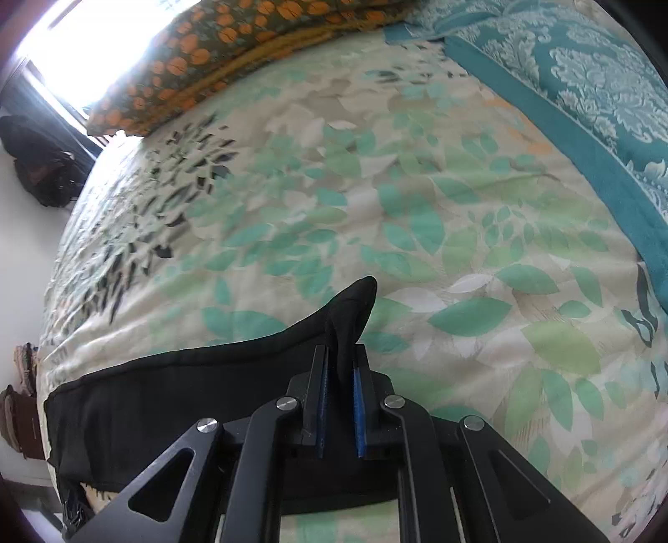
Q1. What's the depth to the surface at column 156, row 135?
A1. 48.5 cm

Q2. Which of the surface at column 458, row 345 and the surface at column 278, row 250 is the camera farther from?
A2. the surface at column 278, row 250

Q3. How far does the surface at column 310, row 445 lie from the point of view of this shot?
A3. 6.6 cm

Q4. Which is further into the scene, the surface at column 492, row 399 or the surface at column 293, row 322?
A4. the surface at column 293, row 322

